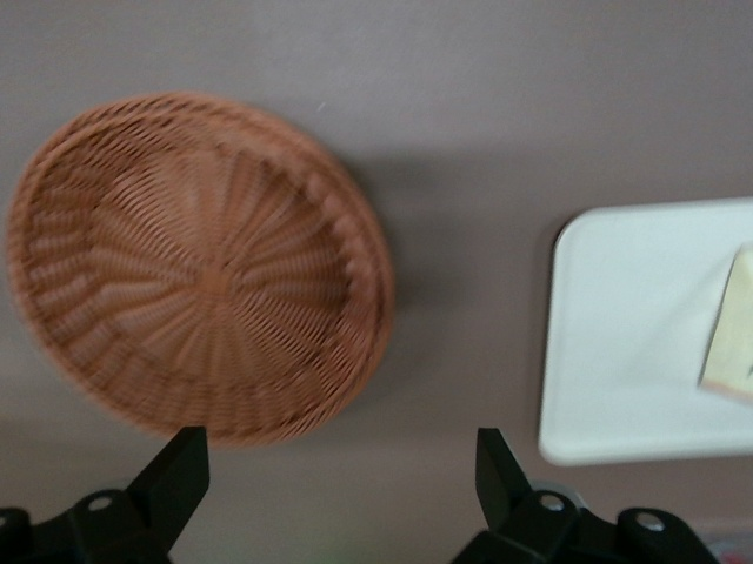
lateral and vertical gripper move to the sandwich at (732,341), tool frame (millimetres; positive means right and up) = (347, -42)
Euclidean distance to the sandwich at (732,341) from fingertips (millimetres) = 436
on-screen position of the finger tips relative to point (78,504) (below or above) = above
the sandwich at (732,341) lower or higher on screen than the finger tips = higher
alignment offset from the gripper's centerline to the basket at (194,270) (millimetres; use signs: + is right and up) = (-144, 29)
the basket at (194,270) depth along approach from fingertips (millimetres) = 232
